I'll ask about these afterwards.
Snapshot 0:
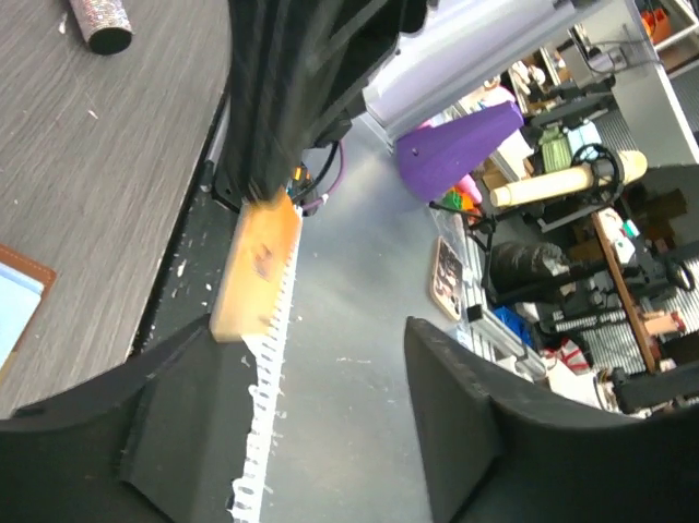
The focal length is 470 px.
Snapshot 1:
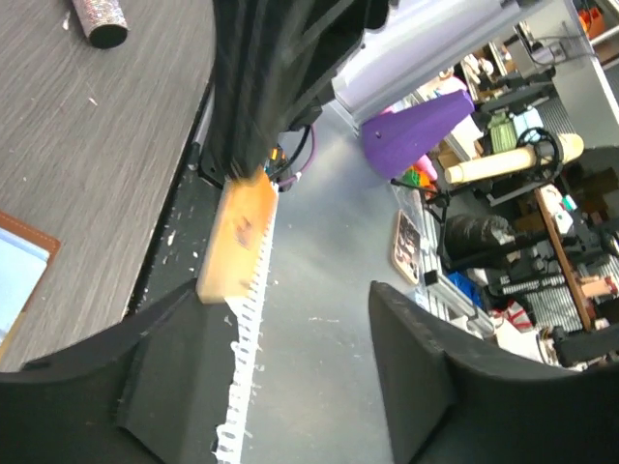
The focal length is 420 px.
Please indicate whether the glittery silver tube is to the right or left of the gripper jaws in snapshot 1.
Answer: left
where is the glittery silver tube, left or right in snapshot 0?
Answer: left
